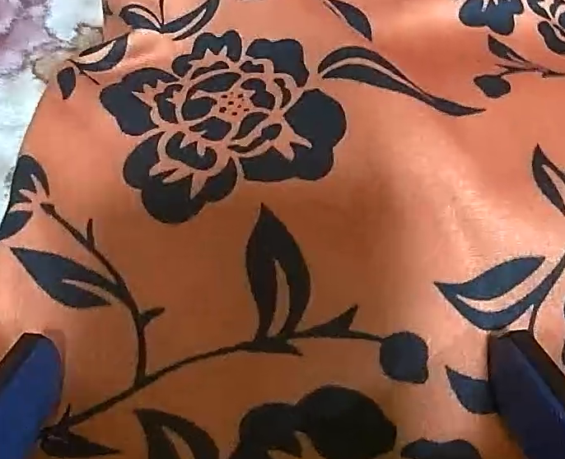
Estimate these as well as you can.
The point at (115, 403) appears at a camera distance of 10.2 cm.
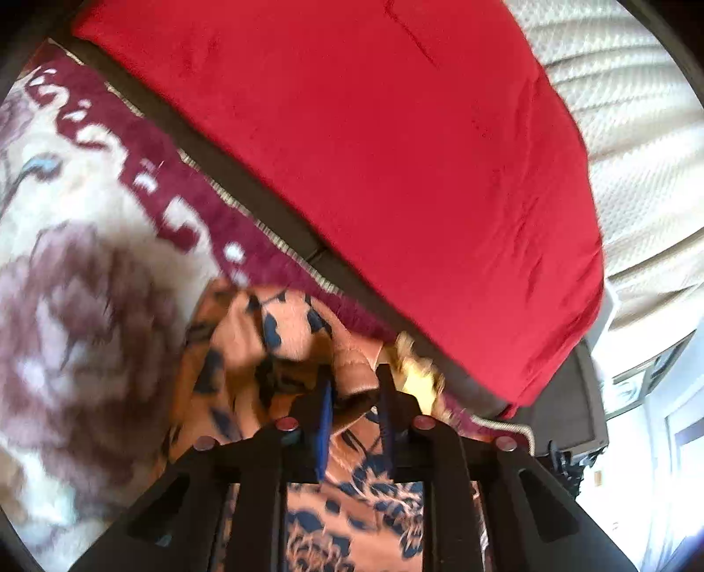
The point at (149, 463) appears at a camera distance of 8.0 cm.
